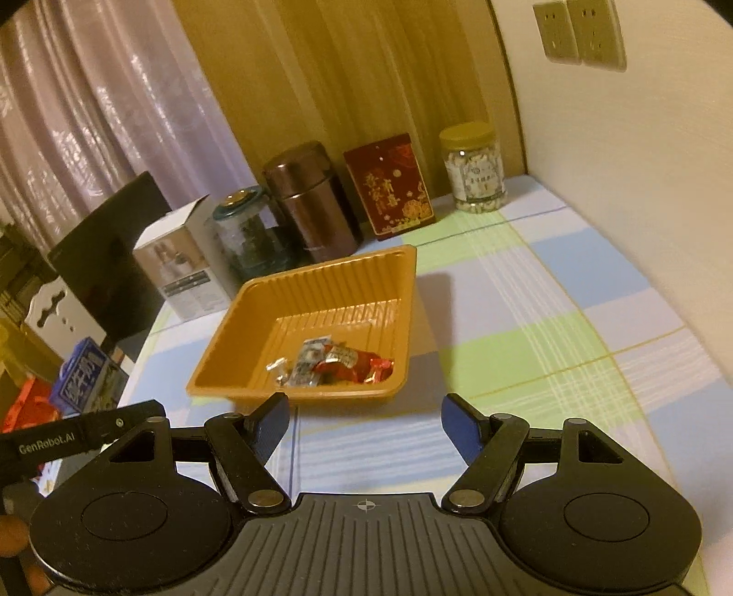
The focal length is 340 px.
Tell me the distance between the camera and the surface at (341, 476). Report lengths in centimeters. Use a full sentence.
=> In this image, the depth of the surface at (341, 476) is roughly 30.7 cm.
How far is the surface at (659, 337) from me, looking through this camera? Report lengths in centimeters. Use a full sentence.
=> In this image, the depth of the surface at (659, 337) is roughly 27.3 cm.
Length of the straight line joining the surface at (445, 441) and the surface at (659, 337)? Report lengths in centimeters. Use a full sentence.
=> The distance separating the surface at (445, 441) and the surface at (659, 337) is roughly 26.2 cm.
For the surface at (240, 297) and the surface at (598, 300), whose distance to the camera is larger? Use a full sentence.
=> Of the surface at (240, 297) and the surface at (598, 300), the camera is farther from the surface at (240, 297).
What's the camera depth reading for the surface at (445, 441)? Report lengths in centimeters. Use a full sentence.
=> The camera sees the surface at (445, 441) at a depth of 29.9 cm.
is the camera less than 20 cm away from the surface at (524, 98)
Yes or no?
=> no
What's the distance from my viewpoint to the surface at (117, 344)? Report lengths in centimeters. Use a full sentence.
=> In camera coordinates, the surface at (117, 344) has a depth of 90.4 cm.
